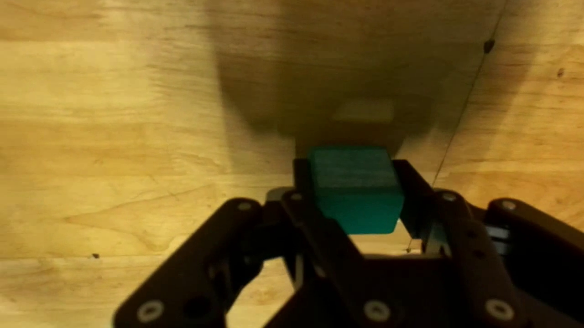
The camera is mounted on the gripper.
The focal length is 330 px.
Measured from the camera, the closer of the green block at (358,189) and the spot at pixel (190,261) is the spot at pixel (190,261).
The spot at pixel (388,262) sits 0.092 m from the camera.
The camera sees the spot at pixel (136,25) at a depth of 0.123 m.
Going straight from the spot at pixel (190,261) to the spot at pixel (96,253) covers 0.144 m.
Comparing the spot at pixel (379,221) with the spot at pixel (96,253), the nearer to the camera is the spot at pixel (379,221).
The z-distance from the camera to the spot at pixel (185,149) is 0.157 m.
